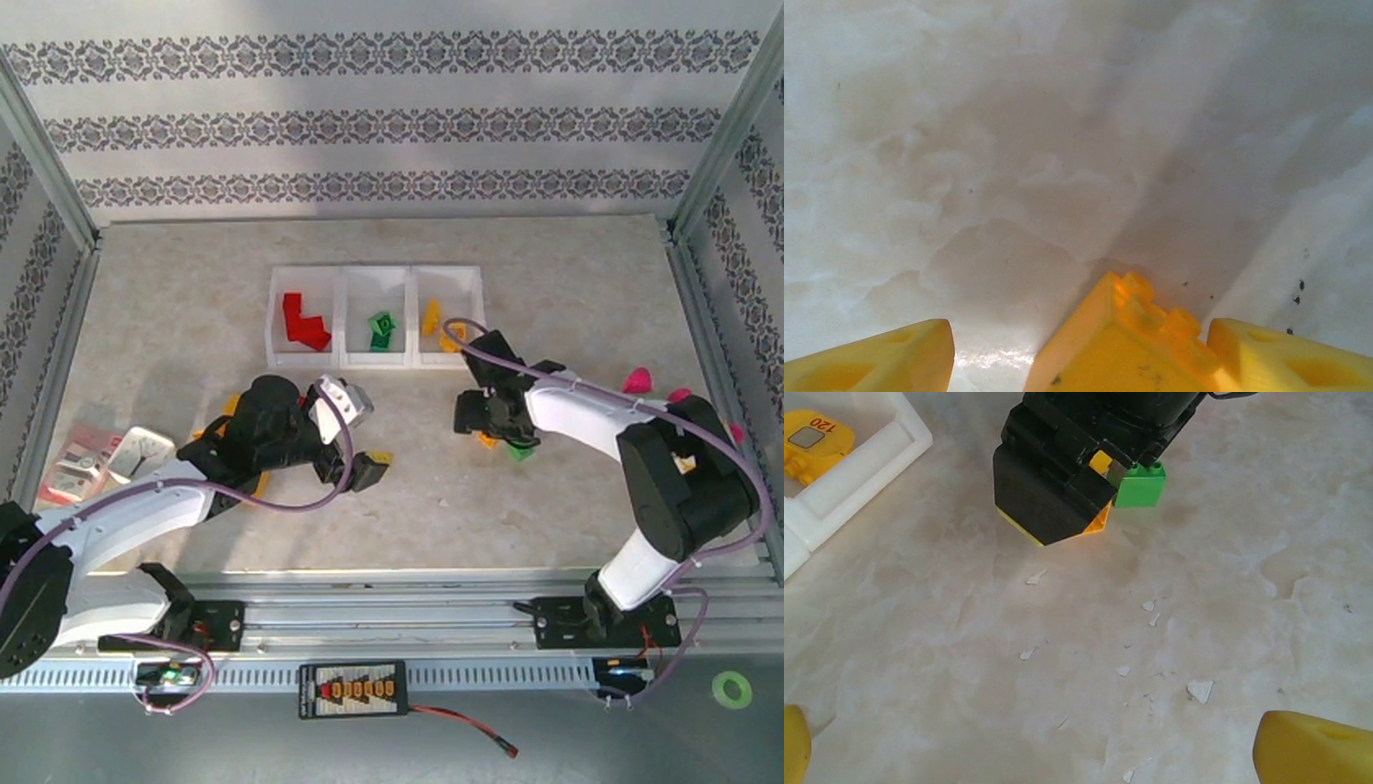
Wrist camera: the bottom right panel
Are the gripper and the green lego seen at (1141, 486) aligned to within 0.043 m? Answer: no
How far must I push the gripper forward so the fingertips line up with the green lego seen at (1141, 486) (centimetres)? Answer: 23.4
